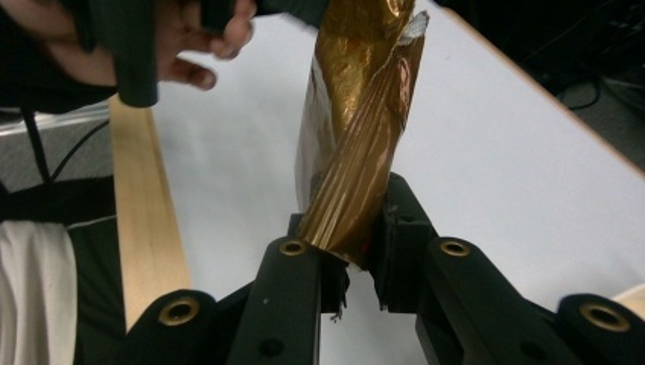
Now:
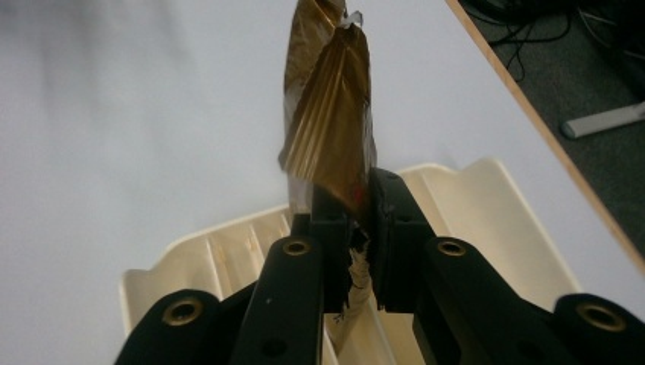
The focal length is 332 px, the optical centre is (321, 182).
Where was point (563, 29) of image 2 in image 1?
[593, 96]
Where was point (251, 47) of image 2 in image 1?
[398, 164]
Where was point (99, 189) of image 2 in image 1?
hidden
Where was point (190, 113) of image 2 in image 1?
hidden
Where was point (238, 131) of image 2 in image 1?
hidden
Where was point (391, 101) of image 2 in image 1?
[543, 206]
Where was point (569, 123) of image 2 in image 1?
hidden
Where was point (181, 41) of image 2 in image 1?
hidden
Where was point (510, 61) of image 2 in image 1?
hidden
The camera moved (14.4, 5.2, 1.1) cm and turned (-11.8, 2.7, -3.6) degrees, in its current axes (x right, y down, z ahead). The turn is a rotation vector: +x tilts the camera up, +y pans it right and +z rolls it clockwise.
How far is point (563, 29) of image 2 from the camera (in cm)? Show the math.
Match in image 1: (593, 96)
Lens distortion: small
Without the rotation = (593, 96) rotated by (11.8, -2.7, 3.6) degrees = (593, 41)
Disparity in x = 593 - 563 = 30 px
Pixels from centre = 593 - 321 = 272 px
Depth = (focal length × move right - pixels from centre × move ahead) / disparity = (332 × 14.4 - 272 × 1.1) / 30 = (4780.8 - 299.2) / 30 = 4481.6 / 30 = 149.4 cm
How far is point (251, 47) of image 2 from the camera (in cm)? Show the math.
Match in image 1: (398, 164)
Lens distortion: small
Without the rotation = (398, 164) rotated by (11.8, -2.7, 3.6) degrees = (387, 99)
Disparity in x = 387 - 251 = 136 px
Pixels from centre = 387 - 321 = 66 px
Depth = (focal length × move right - pixels from centre × move ahead) / disparity = (332 × 14.4 - 66 × 1.1) / 136 = (4780.8 - 72.6) / 136 = 4708.2 / 136 = 34.6 cm
